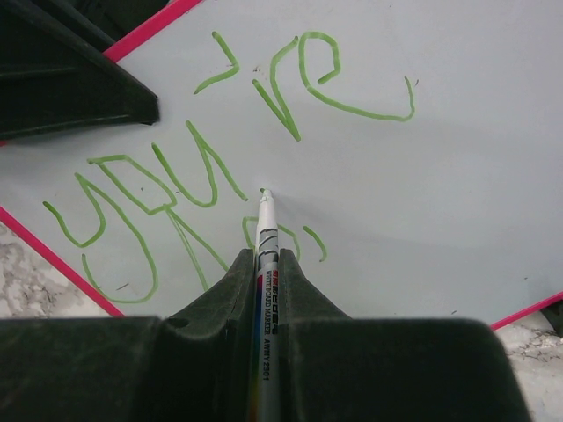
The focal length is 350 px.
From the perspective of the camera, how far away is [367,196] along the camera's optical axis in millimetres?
195

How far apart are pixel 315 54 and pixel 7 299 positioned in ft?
1.72

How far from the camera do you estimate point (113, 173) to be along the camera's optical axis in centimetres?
17.5

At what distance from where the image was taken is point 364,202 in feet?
0.65

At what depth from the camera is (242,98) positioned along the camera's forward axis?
0.541ft

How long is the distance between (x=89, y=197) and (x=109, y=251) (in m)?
0.03

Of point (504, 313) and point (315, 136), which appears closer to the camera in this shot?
point (315, 136)

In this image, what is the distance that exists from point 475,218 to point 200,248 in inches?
6.55

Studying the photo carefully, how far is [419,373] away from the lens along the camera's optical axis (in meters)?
0.04

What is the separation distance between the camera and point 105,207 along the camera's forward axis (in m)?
0.18

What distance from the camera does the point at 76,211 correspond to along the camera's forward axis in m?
0.18

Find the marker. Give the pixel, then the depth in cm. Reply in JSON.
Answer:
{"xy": [266, 220], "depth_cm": 16.3}

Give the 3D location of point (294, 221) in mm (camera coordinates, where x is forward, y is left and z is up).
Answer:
(198, -6, -5)

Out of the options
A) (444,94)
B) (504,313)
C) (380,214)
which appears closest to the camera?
(444,94)

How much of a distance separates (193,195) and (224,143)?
0.109 feet

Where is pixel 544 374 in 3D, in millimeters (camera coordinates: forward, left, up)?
(251, -191, -119)

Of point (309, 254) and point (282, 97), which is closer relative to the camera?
point (282, 97)

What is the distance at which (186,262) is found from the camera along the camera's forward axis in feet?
0.67
